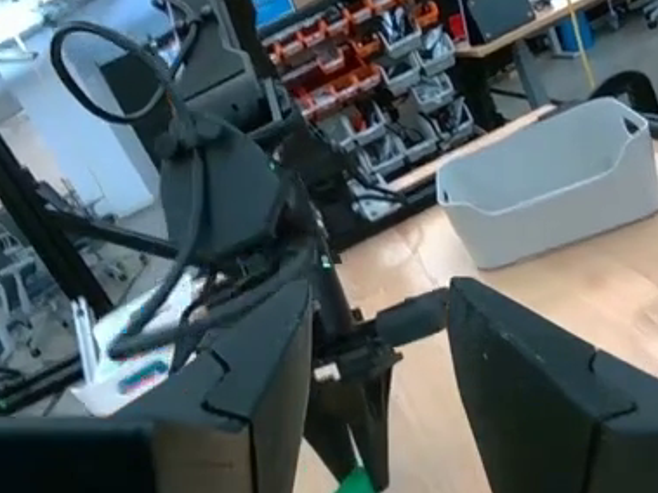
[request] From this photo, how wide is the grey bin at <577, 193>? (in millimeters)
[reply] 182 mm.
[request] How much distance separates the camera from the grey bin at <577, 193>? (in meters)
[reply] 0.495 m.
